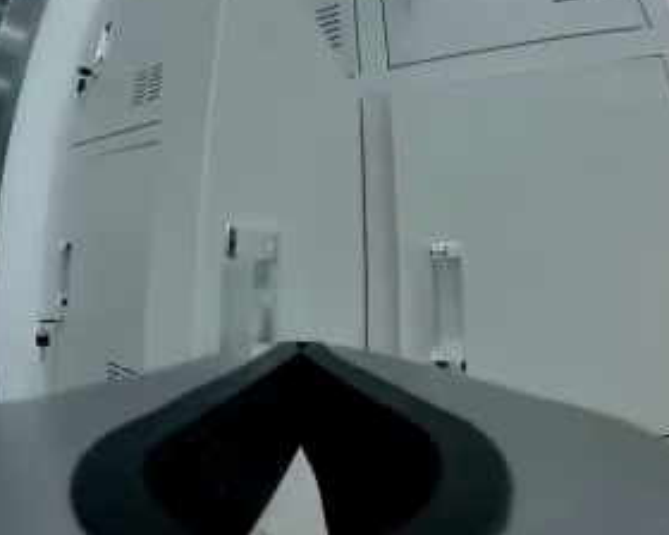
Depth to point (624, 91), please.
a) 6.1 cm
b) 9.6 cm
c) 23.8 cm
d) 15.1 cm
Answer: c
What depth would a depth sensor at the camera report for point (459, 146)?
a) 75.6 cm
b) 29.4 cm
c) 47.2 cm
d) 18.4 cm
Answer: b
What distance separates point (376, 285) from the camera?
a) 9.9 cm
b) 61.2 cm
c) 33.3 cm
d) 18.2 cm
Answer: c
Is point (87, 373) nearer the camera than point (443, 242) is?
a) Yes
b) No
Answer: b
